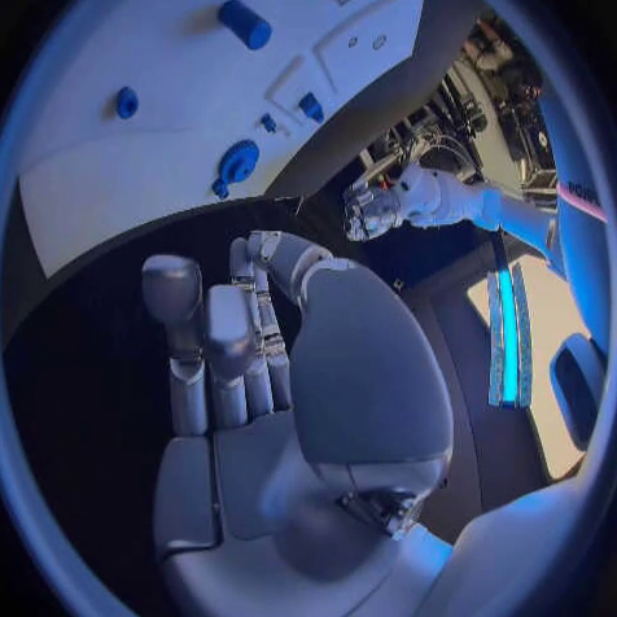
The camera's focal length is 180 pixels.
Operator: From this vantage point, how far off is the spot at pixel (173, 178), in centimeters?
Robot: 13.2 centimeters
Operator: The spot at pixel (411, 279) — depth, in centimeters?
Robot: 277.6 centimeters
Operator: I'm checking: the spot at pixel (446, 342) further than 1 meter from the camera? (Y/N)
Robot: Y
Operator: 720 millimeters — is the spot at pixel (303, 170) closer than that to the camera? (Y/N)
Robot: Y
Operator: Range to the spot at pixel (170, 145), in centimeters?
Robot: 10.0 centimeters
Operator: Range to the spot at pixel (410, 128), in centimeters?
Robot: 86.9 centimeters
